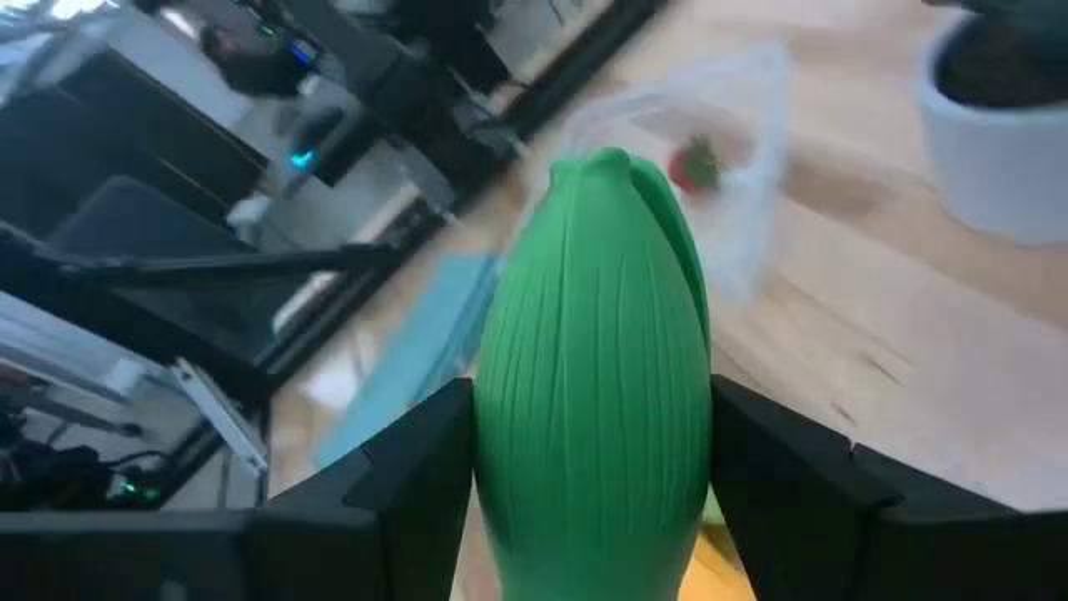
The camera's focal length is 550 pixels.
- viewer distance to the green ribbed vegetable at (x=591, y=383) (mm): 83
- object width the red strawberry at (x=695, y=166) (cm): 3.3
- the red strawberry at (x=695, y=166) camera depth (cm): 36.7
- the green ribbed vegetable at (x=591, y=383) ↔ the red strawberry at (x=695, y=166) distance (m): 0.318
